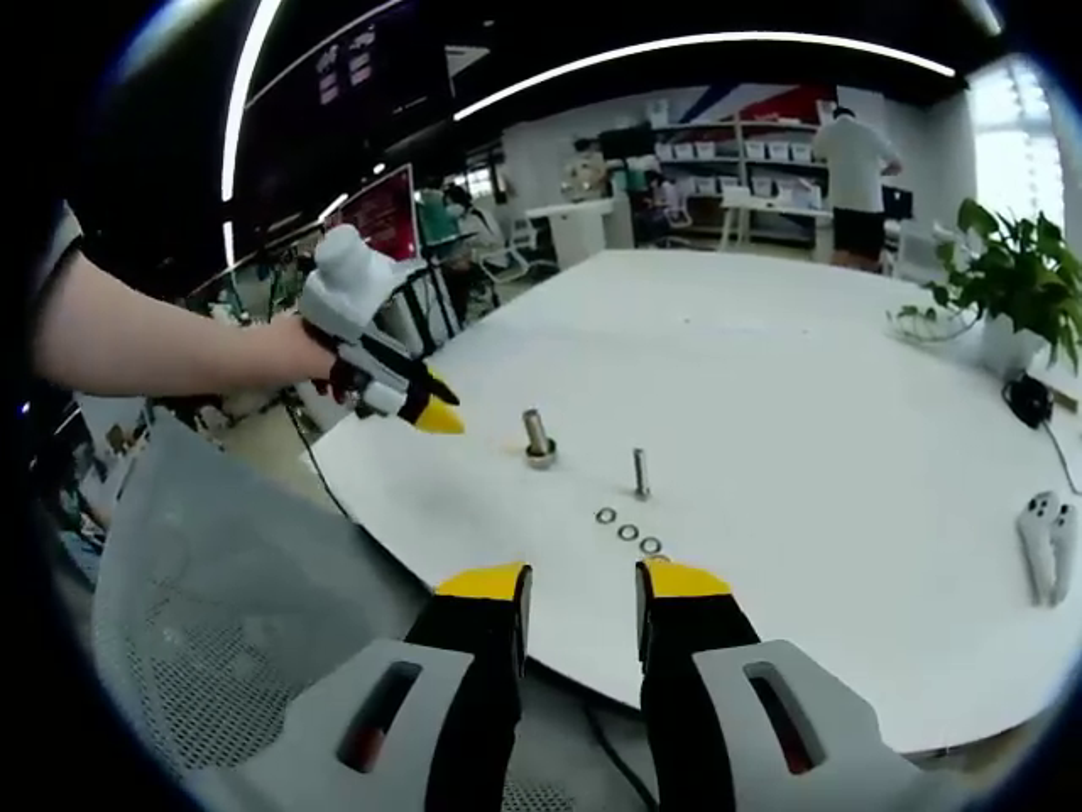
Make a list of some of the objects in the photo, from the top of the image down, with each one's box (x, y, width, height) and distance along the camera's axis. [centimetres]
red display screen: [336, 164, 83, 97]; 67.5 cm
white desk: [524, 195, 110, 76]; 312.9 cm
white desk: [719, 196, 113, 68]; 196.2 cm
white office chair: [475, 218, 85, 90]; 247.1 cm
white desk: [316, 250, 766, 503]; 26.5 cm
metal bolt: [522, 409, 27, 48]; 36.4 cm
metal bolt: [632, 448, 19, 53]; 32.9 cm

